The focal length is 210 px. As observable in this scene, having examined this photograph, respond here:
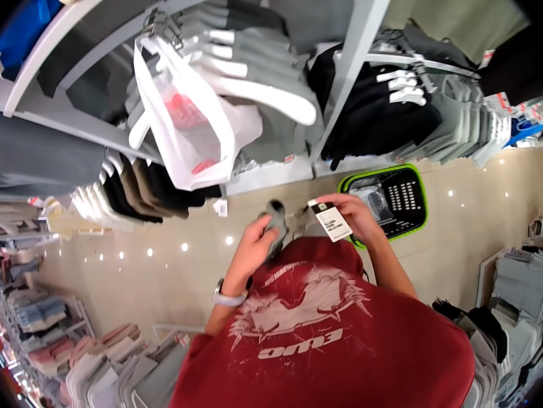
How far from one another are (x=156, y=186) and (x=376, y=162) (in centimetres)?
134.9

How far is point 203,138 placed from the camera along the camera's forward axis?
21.18 inches

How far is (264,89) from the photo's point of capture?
322mm

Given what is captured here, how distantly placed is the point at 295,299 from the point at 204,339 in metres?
0.177

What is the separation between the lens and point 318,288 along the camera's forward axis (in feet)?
1.052

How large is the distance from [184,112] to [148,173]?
1.459ft

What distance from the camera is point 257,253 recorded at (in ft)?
1.113

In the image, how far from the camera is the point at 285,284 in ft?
1.228

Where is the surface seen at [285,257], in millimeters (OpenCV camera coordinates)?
(37, 136, 519)

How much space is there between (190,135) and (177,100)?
0.787ft

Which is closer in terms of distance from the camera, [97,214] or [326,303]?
[326,303]

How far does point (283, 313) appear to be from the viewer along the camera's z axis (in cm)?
30.4

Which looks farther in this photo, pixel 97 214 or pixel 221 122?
pixel 97 214

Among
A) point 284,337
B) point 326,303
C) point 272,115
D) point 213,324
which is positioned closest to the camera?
point 284,337

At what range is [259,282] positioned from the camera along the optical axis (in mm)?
421

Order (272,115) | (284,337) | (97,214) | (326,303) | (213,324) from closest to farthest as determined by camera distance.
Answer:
(284,337), (326,303), (213,324), (272,115), (97,214)

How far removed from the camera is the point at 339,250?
488 millimetres

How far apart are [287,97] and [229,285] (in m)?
0.352

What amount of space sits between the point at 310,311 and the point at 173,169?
31.8 cm

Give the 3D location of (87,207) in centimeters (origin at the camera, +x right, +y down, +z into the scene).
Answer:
(-90.2, 1.1, 72.1)

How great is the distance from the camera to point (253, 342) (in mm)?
253

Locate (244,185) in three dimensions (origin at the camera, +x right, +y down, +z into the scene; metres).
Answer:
(-0.186, -0.129, 1.401)
